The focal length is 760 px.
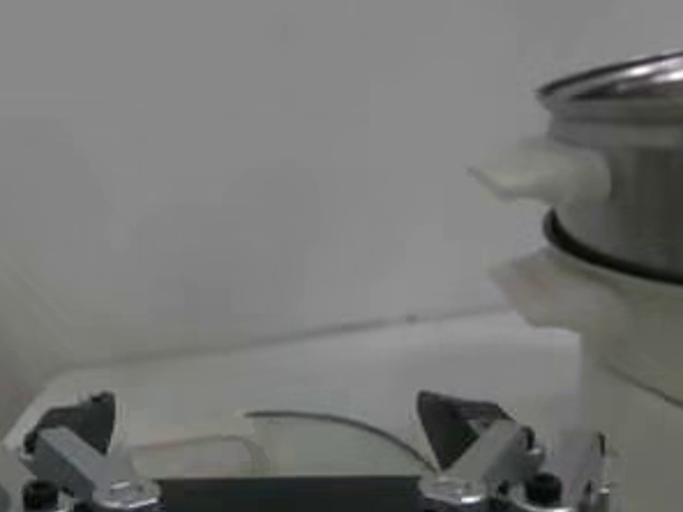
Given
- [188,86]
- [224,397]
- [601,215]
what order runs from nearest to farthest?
[601,215], [224,397], [188,86]

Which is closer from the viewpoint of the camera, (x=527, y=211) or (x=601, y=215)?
(x=601, y=215)

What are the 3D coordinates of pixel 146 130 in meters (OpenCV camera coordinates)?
(-0.182, -0.117, 0.689)

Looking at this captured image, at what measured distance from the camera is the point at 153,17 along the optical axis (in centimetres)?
66.3

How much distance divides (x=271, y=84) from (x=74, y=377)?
0.34 metres

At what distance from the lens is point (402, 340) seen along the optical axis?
70.0 centimetres

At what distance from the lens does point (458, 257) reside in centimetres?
72.4

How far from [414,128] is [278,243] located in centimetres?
16.2

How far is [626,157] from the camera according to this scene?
328 millimetres

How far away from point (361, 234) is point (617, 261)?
382mm

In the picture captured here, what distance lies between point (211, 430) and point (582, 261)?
0.693 feet

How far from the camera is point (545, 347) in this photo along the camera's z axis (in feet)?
2.12

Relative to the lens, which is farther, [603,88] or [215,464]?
[603,88]

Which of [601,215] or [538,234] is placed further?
[538,234]

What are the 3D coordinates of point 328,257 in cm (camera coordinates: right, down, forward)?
(-1.5, 0.1, 72.2)

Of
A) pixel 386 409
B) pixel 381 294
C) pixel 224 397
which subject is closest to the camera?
pixel 386 409

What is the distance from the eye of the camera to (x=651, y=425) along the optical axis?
35.8 centimetres

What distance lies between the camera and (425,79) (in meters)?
0.68

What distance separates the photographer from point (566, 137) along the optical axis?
0.36 meters

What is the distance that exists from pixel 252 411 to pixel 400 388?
11.5 centimetres

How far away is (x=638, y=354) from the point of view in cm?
35.3

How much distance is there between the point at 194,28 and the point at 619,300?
460 mm

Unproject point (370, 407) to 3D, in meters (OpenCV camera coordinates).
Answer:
(0.019, 0.112, 0.578)
